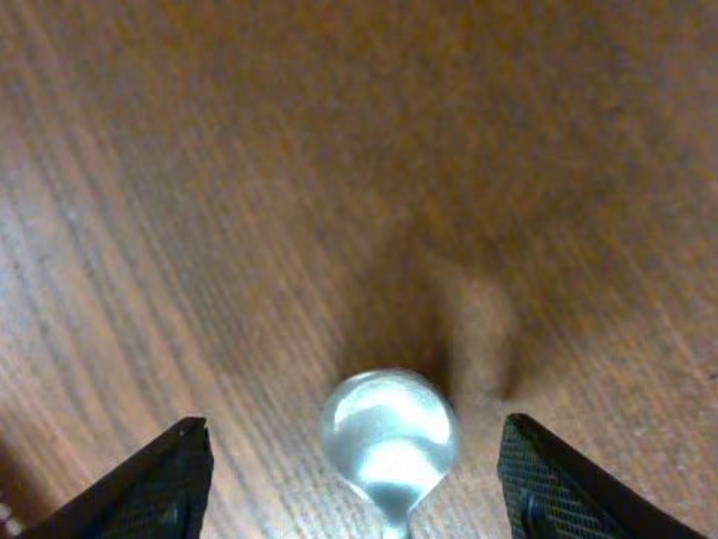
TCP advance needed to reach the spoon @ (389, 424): 6 mm
